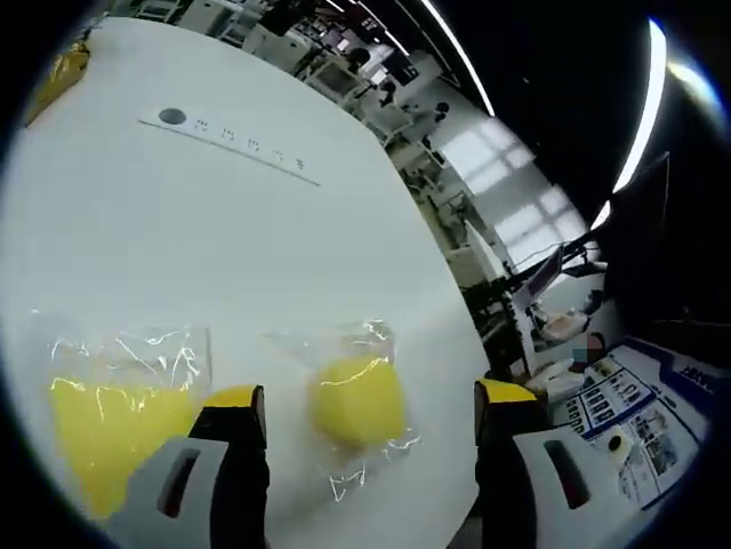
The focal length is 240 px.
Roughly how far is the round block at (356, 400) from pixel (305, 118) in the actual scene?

Roughly 55.7 cm

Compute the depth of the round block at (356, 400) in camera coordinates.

Roughly 15.7 cm

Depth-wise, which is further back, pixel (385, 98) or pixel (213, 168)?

Pixel (385, 98)

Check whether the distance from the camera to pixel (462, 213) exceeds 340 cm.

Yes

